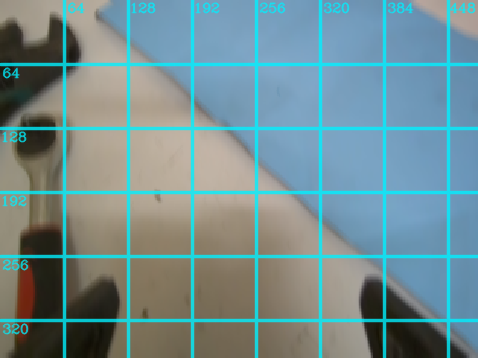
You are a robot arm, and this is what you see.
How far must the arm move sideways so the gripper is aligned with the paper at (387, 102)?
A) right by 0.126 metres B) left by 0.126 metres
A)

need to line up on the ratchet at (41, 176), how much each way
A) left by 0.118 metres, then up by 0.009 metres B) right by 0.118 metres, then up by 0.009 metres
A)

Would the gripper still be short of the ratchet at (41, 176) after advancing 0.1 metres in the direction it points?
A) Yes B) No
B)

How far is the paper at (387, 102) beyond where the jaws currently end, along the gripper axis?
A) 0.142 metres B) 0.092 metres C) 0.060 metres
A)

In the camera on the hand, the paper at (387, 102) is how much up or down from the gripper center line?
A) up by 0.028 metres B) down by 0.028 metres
A)

